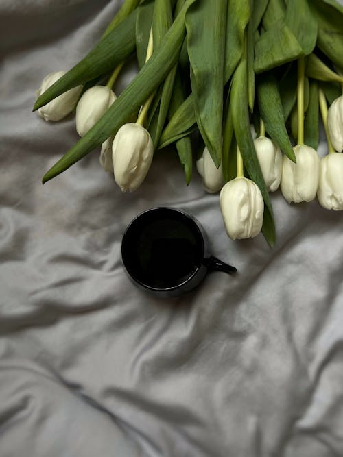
Input: How much does the tulip bud at [132, 155] measure along its longest side? Spell it out.
Output: Six centimetres.
Input: Width across the cup rim at [197, 266], please. Spell it out.
Output: Eight centimetres.
Input: Can you tell whether the tulip bud at [132, 155] is broader than 2.6 centimetres?
Output: Yep.
Input: The black coffee cup at [168, 252]: how wide? Spell it out.
Output: Nine centimetres.
Input: Find the true width of the cup handle at [218, 265]. Spell it out.
Output: One centimetre.
Input: Give the depth of the green leaf at [249, 142] relative to the camera. Spell it out.
Output: Eighty-five centimetres.
